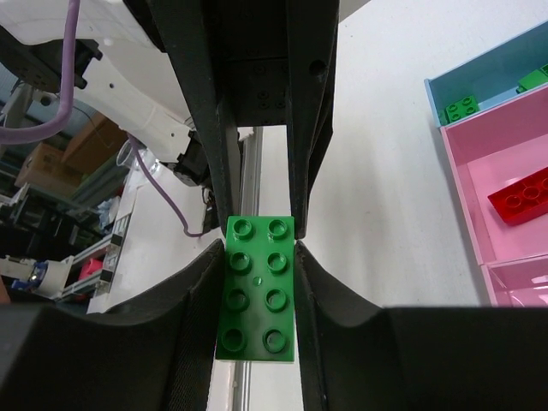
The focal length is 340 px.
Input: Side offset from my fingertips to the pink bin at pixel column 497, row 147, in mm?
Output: right by 247 mm
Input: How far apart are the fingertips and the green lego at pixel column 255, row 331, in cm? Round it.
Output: 4 cm
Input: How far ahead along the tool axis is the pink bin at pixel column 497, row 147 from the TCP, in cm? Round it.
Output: 20 cm
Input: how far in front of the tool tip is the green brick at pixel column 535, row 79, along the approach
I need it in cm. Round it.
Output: 24 cm
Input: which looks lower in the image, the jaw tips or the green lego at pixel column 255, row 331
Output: the green lego at pixel column 255, row 331
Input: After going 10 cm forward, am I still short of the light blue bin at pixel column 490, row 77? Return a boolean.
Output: true
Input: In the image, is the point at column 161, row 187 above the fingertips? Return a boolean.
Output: true
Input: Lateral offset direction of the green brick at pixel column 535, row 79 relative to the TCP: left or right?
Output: right
